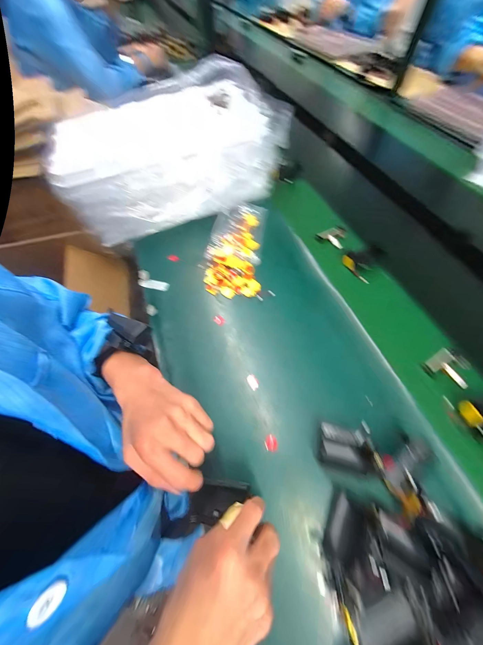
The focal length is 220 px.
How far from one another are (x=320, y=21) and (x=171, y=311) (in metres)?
2.080

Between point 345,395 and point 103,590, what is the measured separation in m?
0.399

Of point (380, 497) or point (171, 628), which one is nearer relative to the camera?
point (171, 628)

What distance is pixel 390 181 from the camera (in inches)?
23.46

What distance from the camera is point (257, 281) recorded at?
462mm

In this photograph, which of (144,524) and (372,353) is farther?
(372,353)

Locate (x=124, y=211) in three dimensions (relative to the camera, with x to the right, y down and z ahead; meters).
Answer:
(-0.257, -0.243, 0.492)

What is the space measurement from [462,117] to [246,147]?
2.575 ft

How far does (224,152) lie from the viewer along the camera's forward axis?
468 millimetres

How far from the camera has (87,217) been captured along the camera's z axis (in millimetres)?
491

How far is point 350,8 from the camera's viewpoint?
1.217 metres

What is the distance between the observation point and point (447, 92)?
0.777 meters

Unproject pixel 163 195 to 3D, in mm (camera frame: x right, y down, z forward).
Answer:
(-170, -279, 492)

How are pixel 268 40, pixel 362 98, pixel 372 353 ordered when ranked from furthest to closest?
pixel 268 40, pixel 362 98, pixel 372 353

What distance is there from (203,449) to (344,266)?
44.5cm

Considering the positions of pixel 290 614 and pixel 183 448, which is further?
pixel 290 614

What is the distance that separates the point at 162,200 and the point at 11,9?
1.142 meters

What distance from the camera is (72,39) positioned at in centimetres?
86.4

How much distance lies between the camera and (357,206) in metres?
0.623

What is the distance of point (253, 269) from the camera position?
481 millimetres

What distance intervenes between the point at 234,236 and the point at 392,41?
4.058ft

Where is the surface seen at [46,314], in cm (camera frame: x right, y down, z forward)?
(-23.3, -1.0, 26.8)

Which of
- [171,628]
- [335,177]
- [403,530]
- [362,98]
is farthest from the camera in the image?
[362,98]
